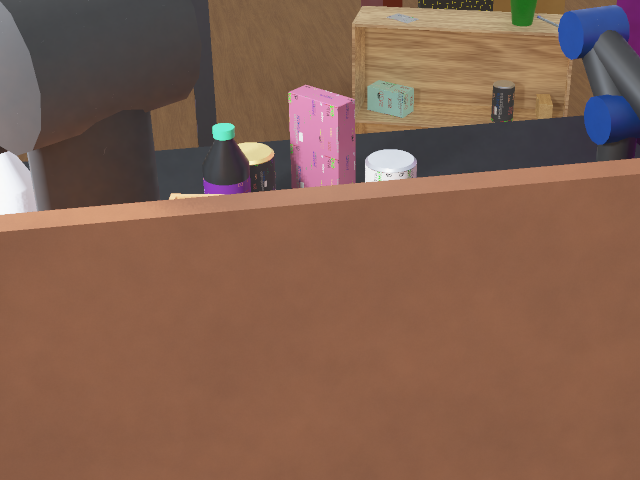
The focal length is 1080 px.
[INFO] the box at (321, 138) z-depth: 156 cm
[INFO] the spot at pixel (507, 329) z-depth: 65 cm
[INFO] the spot at pixel (269, 235) z-depth: 59 cm
[INFO] the spot at pixel (157, 130) z-depth: 410 cm
[INFO] the spot at pixel (228, 157) z-depth: 147 cm
[INFO] the spot at pixel (269, 155) z-depth: 155 cm
[INFO] the spot at pixel (82, 123) distance from viewpoint: 65 cm
[INFO] the spot at pixel (74, 353) distance to camera: 61 cm
